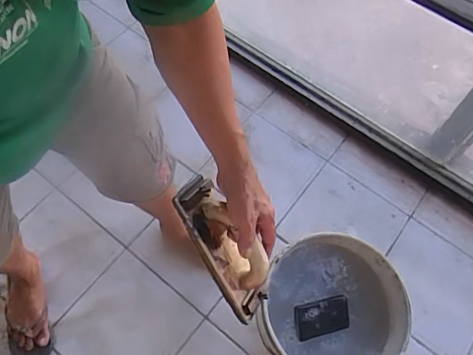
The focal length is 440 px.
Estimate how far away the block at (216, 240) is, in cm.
69.1
